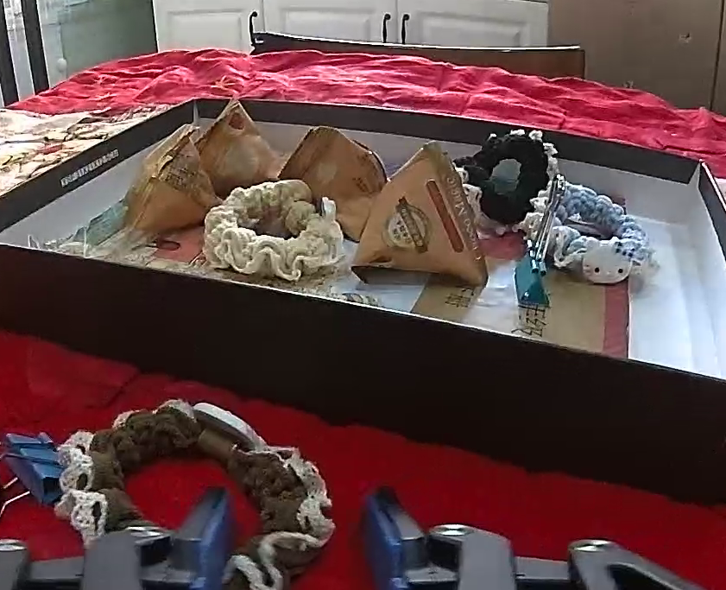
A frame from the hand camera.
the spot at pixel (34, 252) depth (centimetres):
21.2
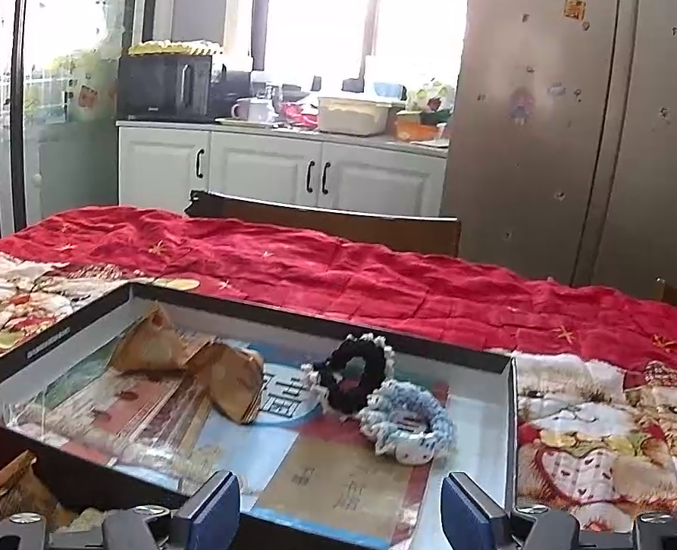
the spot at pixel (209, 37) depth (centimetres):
233.9
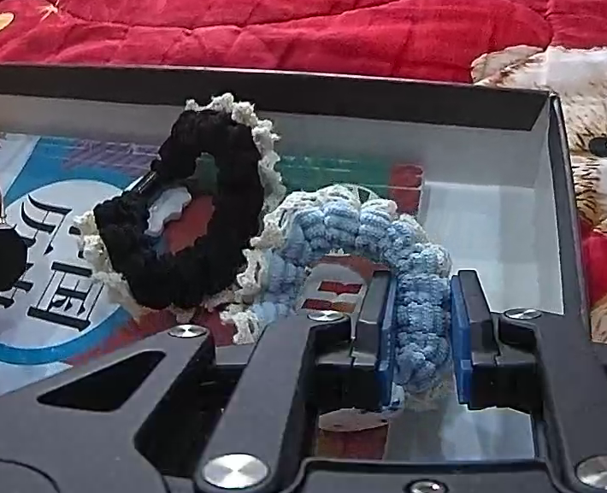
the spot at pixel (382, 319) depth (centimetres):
11.5
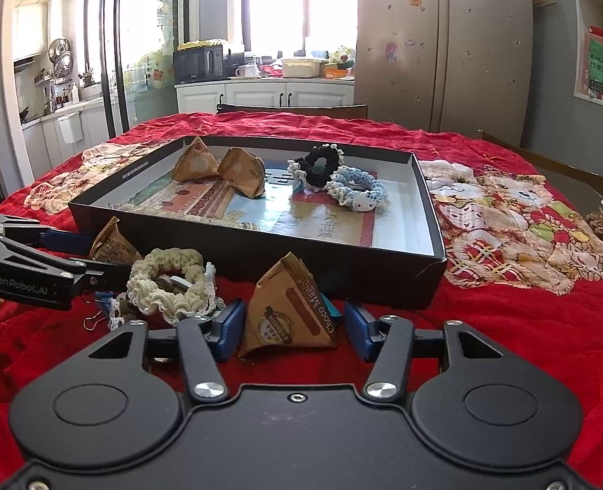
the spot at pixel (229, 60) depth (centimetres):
175.5
